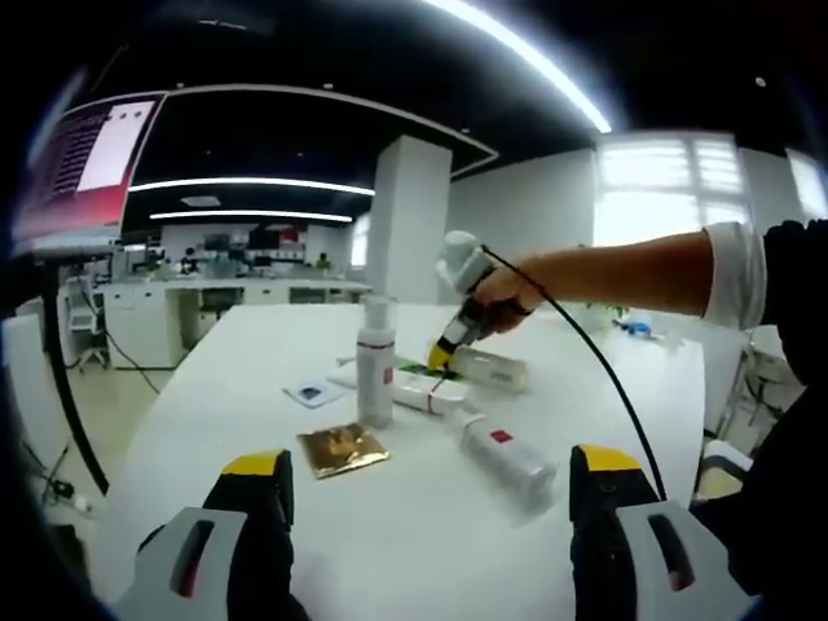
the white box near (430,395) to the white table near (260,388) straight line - 21cm.
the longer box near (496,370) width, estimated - 5cm.
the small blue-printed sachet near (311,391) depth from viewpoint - 30cm.
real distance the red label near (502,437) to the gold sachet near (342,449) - 13cm.
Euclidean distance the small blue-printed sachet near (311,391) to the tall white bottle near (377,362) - 13cm.
